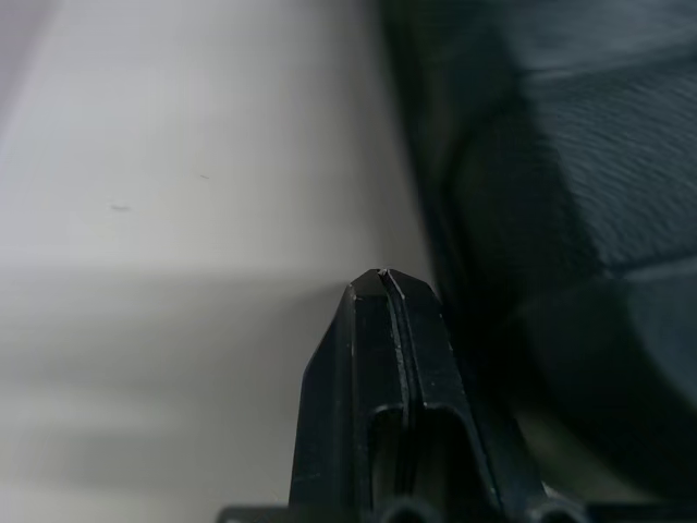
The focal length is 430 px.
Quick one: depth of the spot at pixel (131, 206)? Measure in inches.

4.3 in

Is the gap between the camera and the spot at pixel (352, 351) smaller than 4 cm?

no

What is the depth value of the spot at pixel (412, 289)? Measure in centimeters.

7.5 cm

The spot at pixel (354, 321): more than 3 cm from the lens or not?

yes

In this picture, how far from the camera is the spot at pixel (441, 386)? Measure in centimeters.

6.0 cm

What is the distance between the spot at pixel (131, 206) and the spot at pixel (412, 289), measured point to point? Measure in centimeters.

7.7 cm

